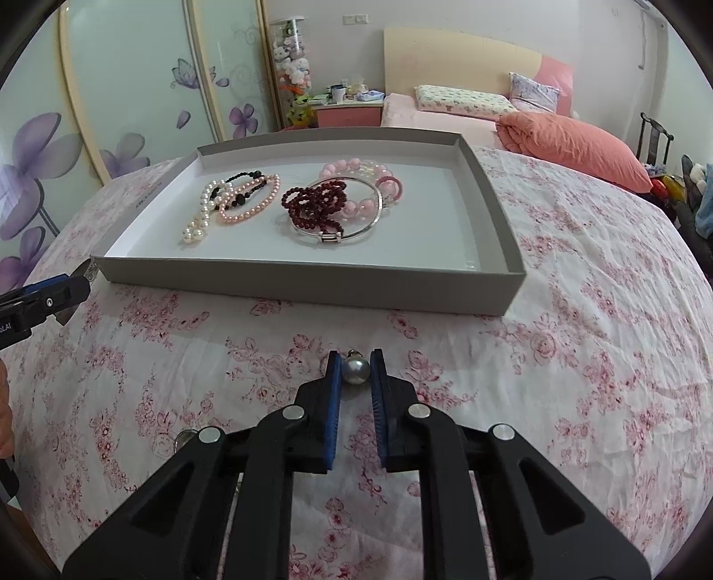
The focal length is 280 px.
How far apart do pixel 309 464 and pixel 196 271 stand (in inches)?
4.89

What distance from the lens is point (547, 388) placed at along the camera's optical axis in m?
0.11

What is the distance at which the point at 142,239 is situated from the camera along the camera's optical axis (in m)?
0.21

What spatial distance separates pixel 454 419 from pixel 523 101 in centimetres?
211.7

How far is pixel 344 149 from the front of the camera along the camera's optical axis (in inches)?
10.40

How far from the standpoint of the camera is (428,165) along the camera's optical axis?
248mm

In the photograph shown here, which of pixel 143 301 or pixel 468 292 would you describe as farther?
pixel 143 301

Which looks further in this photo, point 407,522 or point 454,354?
point 454,354

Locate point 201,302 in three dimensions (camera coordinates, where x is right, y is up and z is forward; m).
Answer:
(-0.100, -0.008, 0.157)

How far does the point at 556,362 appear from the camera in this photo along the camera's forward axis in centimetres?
11.6

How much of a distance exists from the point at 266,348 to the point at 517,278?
5.08 inches

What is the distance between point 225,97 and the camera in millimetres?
1181

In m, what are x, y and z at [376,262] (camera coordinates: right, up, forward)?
(0.013, 0.017, 0.168)

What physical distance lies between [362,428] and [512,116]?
4.397 feet

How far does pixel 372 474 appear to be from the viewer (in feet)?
0.31

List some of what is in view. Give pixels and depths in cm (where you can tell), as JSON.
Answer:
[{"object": "thin silver bangle", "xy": [338, 235]}, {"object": "tray", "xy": [312, 289], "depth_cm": 13.9}, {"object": "flower-printed wardrobe", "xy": [111, 89]}]

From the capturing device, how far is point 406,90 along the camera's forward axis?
1553mm

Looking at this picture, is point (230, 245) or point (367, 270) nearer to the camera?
point (367, 270)
